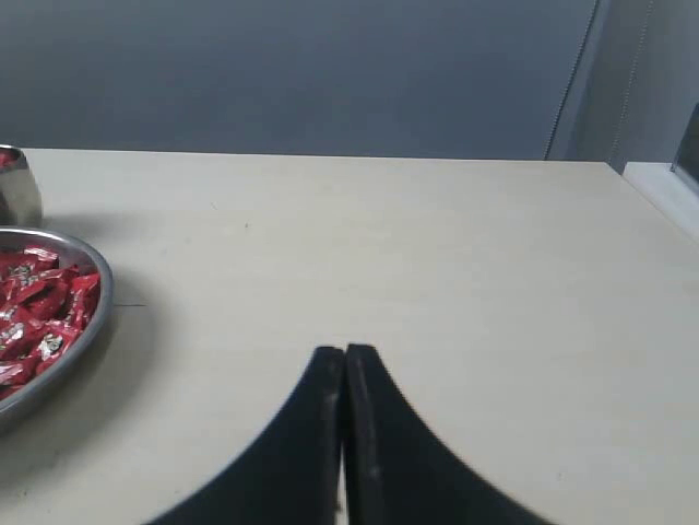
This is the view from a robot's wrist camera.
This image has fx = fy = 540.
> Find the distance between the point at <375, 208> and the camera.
0.574 m
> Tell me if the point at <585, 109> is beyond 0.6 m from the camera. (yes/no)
Yes
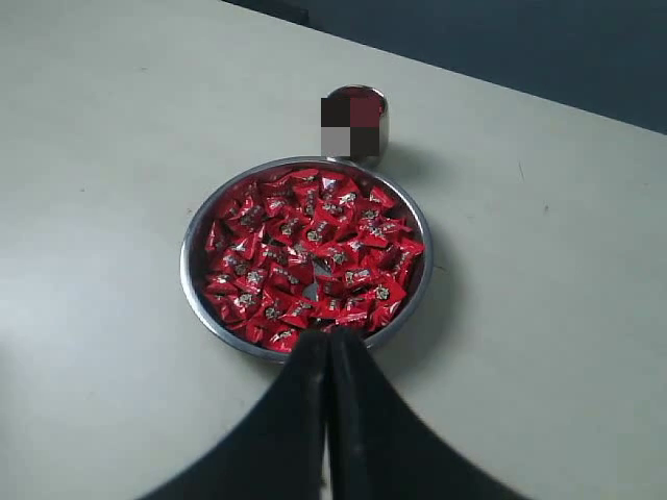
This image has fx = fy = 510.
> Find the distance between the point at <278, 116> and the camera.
0.649 m
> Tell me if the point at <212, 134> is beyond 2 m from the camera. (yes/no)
No
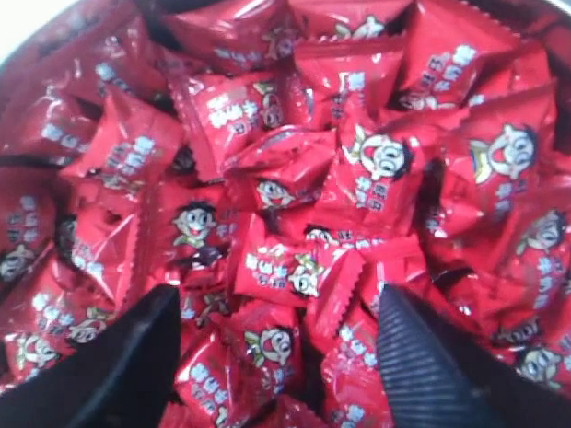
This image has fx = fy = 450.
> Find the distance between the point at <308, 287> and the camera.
0.126 m
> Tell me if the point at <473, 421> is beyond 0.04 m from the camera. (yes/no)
Yes
